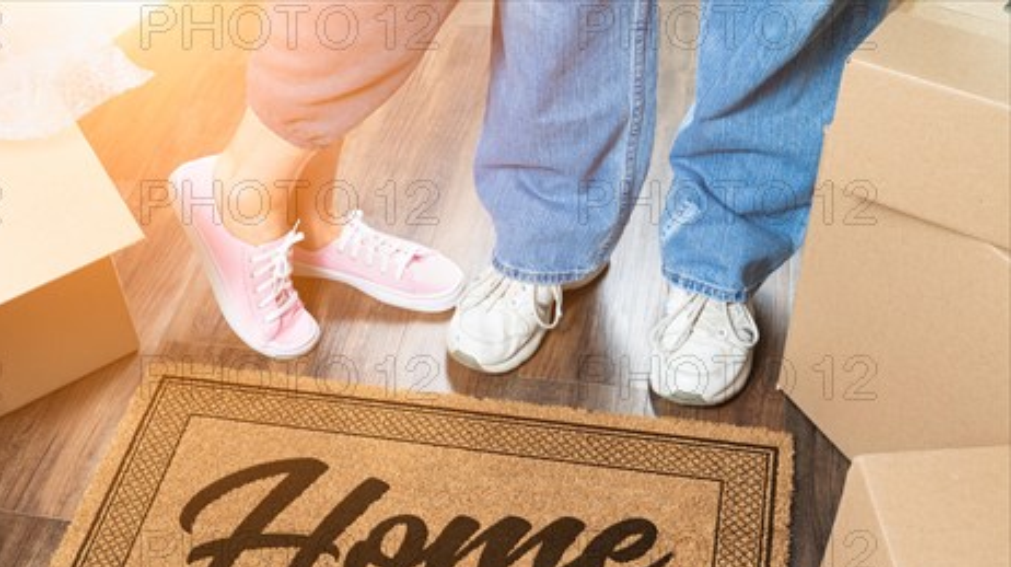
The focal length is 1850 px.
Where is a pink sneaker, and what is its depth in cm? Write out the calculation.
Pixel: (246, 272)
Opposite edges: (178, 169), (298, 355)
Size in the image = sqrt((298 - 178)^2 + (355 - 169)^2) = 221 px
Real size: about 25.3 cm
Distance = focal length * real size / size in the image = 1850 * 25.3 / 221 = 211.8 cm
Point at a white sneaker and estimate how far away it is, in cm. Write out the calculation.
Pixel: (504, 320)
Opposite edges: (449, 351), (602, 268)
Size in the image = sqrt((602 - 449)^2 + (351 - 268)^2) = 174 px
Real size: about 19.5 cm
Distance = focal length * real size / size in the image = 1850 * 19.5 / 174 = 207.3 cm
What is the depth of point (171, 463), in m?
2.01
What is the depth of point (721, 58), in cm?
185.5
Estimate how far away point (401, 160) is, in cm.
235.3
